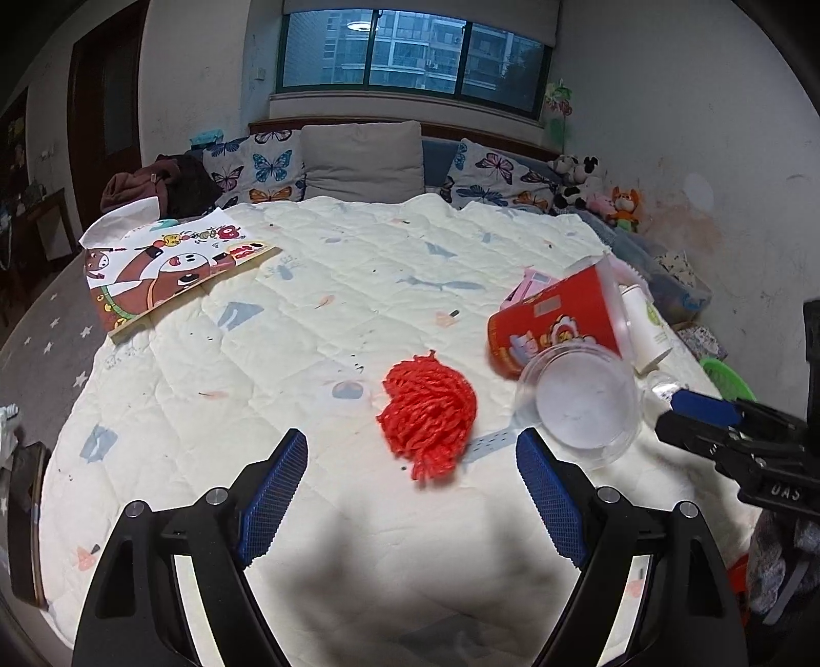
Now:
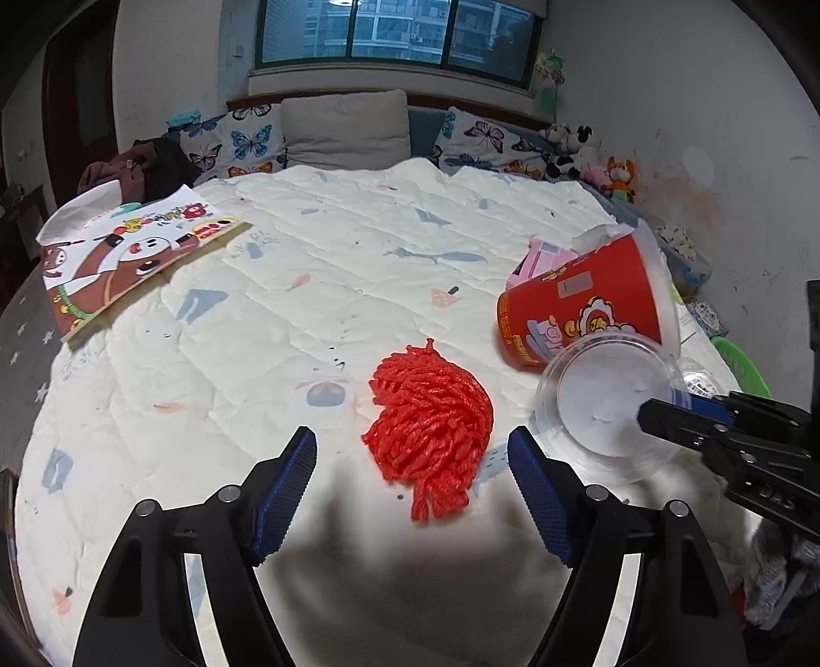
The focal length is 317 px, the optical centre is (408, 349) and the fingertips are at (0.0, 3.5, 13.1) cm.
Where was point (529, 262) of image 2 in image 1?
[521, 290]
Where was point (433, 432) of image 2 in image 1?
[430, 412]
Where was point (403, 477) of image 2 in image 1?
[406, 450]
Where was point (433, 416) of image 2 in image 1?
[431, 400]
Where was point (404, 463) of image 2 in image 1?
[407, 436]
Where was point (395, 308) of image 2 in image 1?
[405, 326]
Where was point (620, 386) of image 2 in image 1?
[585, 388]
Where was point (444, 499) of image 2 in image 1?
[437, 465]
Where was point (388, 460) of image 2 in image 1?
[395, 435]
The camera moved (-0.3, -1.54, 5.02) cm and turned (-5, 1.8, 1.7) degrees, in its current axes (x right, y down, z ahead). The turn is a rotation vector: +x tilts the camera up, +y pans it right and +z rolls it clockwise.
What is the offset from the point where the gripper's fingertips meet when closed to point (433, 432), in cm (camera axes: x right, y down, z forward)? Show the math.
Match in image 1: (430, 412)
Lens distortion: small
Without the rotation = (430, 412) rotated by (5, -1.8, -1.7) degrees = (421, 383)
Disparity in y = 383 − 432 = -49 px
Pixels from centre = 383 − 349 = 34 px
Depth = (focal length × move down − pixels from centre × move ahead) / disparity = (317 × (-1.54) − 34 × 5.02) / (-49) = (-488.18 − 170.68) / (-49) = -658.86 / (-49) = 13.4 cm
Right of the camera = (x − centre x) × depth / focal length = (433 − 408) × 13.4 / 317 = 1.1 cm
Down from the camera = (y − centre y) × depth / focal length = (432 − 349) × 13.4 / 317 = 3.5 cm
From the fingertips = (right, down, depth) − fingertips = (1.1, 3.5, 13.4) − (0.0, 3.5, 13.1) = (1.1, 0.0, 0.3) cm
Between the fingers? yes
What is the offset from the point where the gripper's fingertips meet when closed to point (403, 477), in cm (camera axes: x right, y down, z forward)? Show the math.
Match in image 1: (406, 450)
Lens distortion: small
Without the rotation = (406, 450) rotated by (5, -1.8, -1.7) degrees = (399, 420)
Disparity in y = 420 − 477 = -57 px
Pixels from centre = 420 − 349 = 71 px
Depth = (focal length × move down − pixels from centre × move ahead) / disparity = (317 × (-1.54) − 71 × 5.02) / (-57) = (-488.18 − 356.42) / (-57) = -844.6 / (-57) = 14.8 cm
Right of the camera ≈ -0.3 cm
Down from the camera ≈ 6.4 cm
From the fingertips = (right, down, depth) − fingertips = (-0.3, 6.4, 14.8) − (0.0, 3.5, 13.1) = (-0.3, 2.9, 1.7) cm
Between the fingers? no
